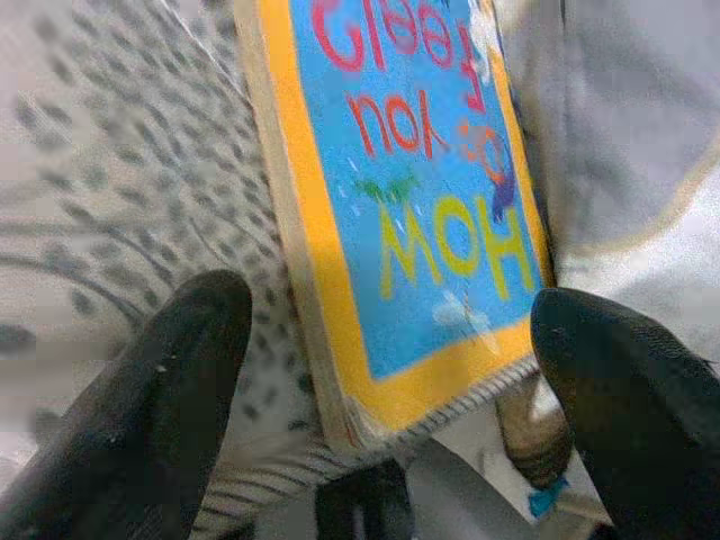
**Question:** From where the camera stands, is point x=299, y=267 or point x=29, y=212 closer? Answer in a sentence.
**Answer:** Point x=29, y=212 is the nearer one.

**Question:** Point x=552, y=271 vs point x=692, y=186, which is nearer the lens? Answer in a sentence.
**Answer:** I'd say point x=692, y=186.

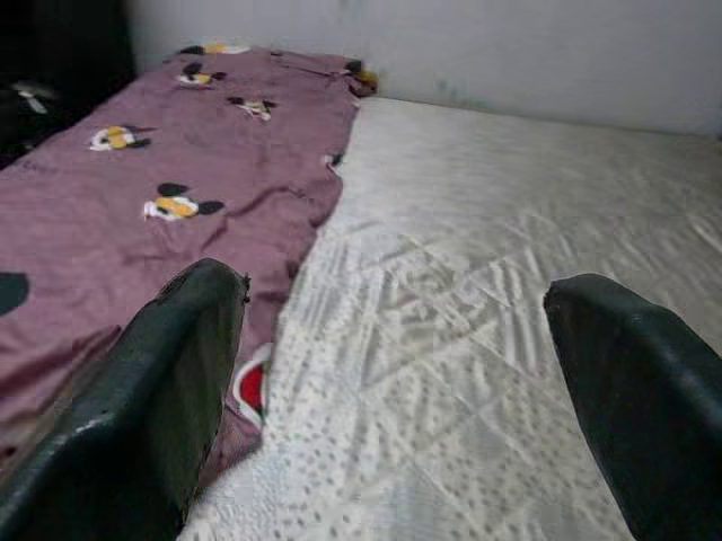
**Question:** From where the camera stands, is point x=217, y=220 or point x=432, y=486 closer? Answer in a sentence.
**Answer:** Point x=432, y=486 is the nearer one.

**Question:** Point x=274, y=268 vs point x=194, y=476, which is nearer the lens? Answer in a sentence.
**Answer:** I'd say point x=194, y=476.

